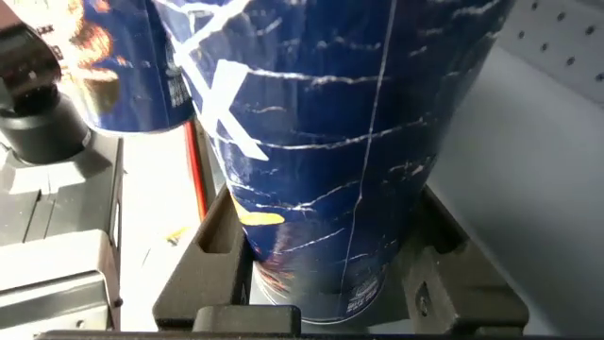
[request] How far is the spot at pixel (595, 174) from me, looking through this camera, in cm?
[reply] 19.4 centimeters
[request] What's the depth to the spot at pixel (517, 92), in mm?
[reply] 254 millimeters
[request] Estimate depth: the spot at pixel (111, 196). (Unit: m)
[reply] 0.379 meters
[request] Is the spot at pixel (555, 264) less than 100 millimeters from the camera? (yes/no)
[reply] no
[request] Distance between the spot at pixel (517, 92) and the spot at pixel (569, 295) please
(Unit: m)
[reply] 0.171 meters
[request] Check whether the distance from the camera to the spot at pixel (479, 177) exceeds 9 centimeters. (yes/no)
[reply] yes
